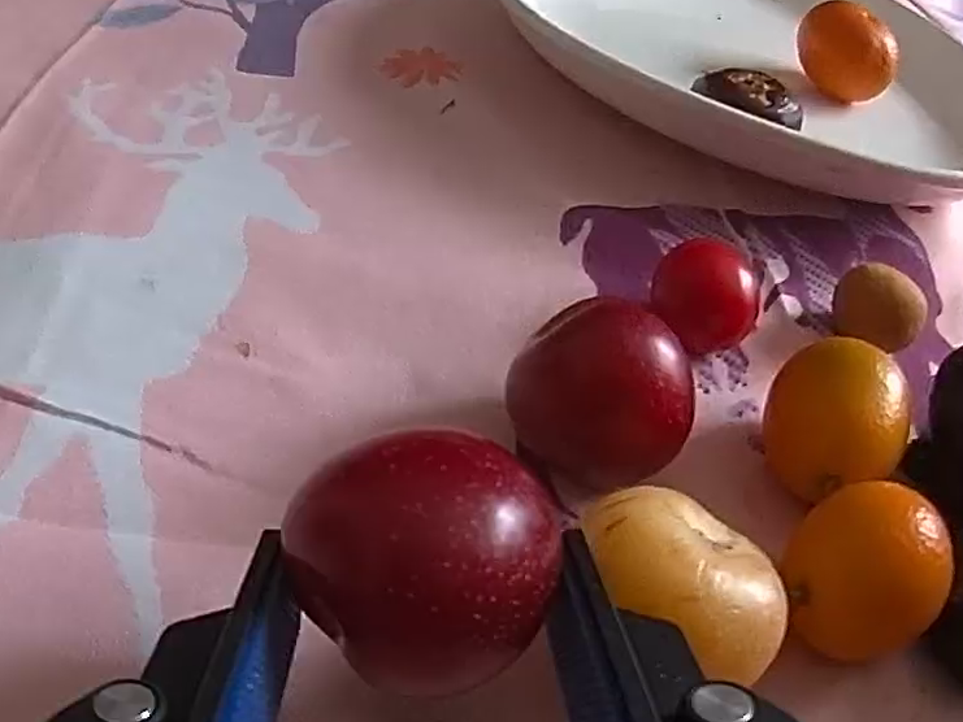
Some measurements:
What width must the gripper clear to close on the red fruit @ [420, 543]?
About 4cm
whats closer to the camera the orange @ [868, 560] or the white plate
The orange
Depth to the red fruit @ [420, 543], please.
About 10cm
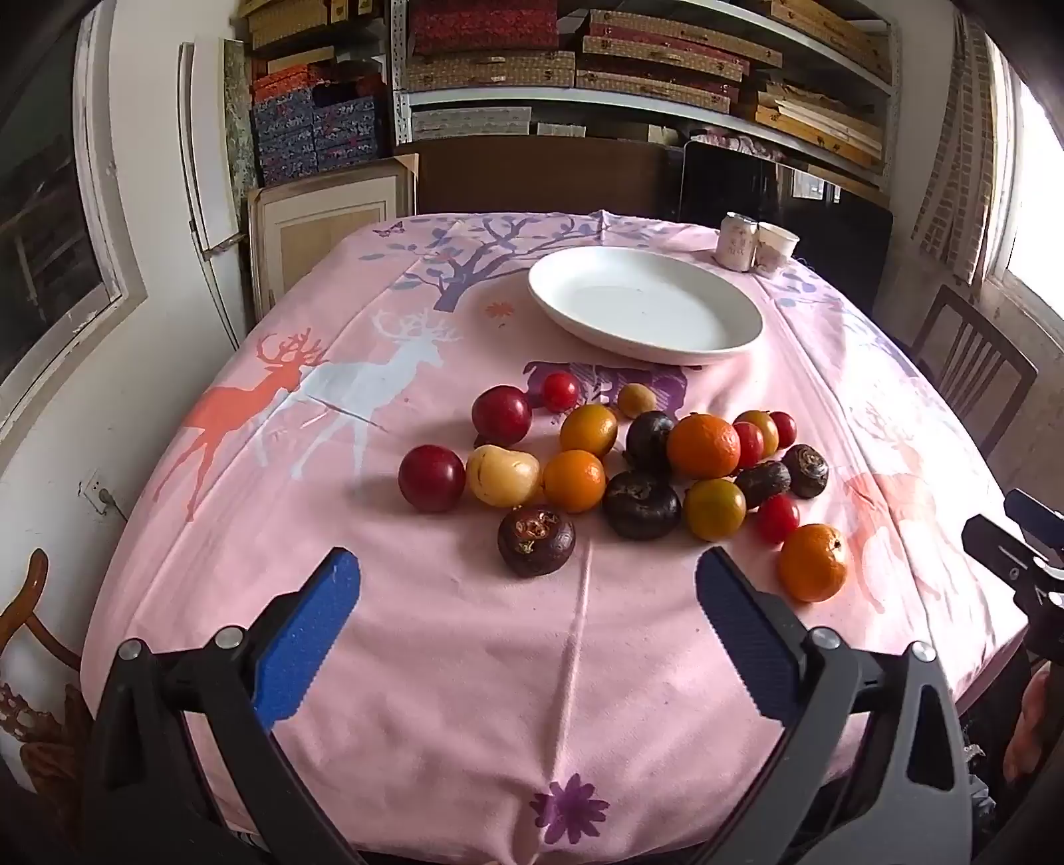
What width must the gripper clear to close on the dark brown fruit @ [537, 539]?
About 4cm
whats closer to the camera the white plate or the orange @ [814, 559]
The orange
Depth to the dark brown fruit @ [537, 539], please.
About 20cm
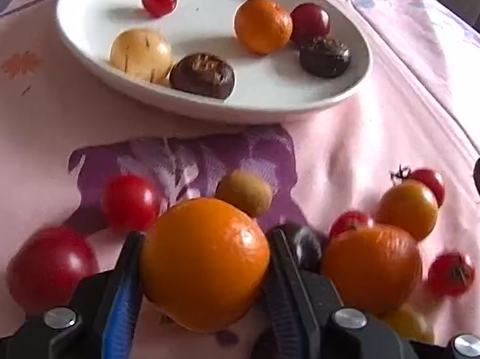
What width must the gripper clear to close on the orange @ [203, 257]?
About 4cm
whats closer to the camera the orange @ [203, 257] or the white plate
The orange
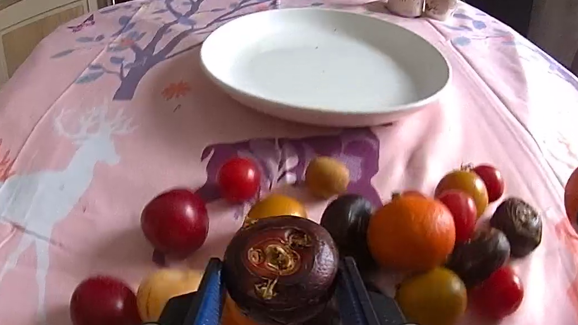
whats closer to the camera the dark brown fruit @ [280, 263] or the white plate
The dark brown fruit
